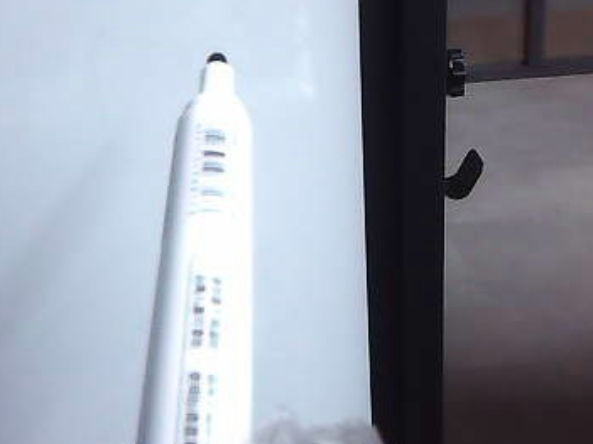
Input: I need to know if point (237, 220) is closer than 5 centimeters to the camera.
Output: no
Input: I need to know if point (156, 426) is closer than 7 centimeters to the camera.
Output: no
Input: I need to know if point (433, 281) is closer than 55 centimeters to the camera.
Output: yes
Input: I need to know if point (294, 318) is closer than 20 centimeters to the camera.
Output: no
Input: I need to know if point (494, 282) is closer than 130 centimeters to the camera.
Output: no
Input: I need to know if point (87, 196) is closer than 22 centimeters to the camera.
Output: no
